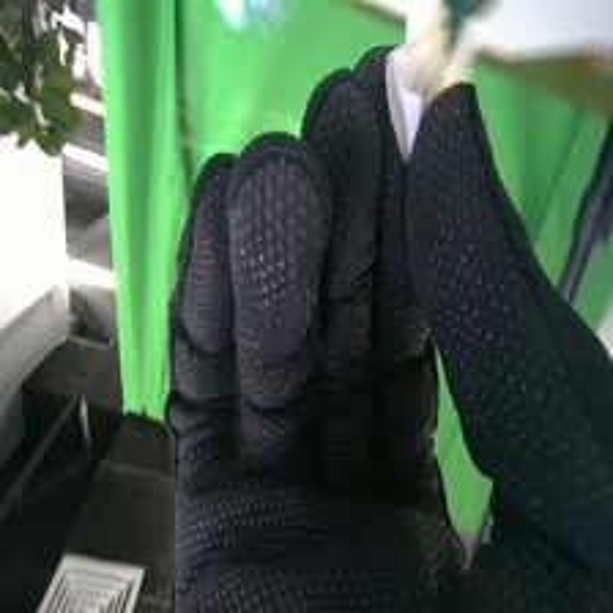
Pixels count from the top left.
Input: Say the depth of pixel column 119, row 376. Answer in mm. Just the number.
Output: 2672
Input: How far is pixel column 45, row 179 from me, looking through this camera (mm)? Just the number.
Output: 2611
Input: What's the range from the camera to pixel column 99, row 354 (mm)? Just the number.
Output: 2789
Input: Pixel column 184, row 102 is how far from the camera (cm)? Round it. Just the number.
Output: 110
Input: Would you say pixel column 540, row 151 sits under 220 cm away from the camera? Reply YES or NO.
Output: YES
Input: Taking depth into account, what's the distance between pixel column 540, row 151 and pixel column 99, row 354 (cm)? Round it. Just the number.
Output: 326
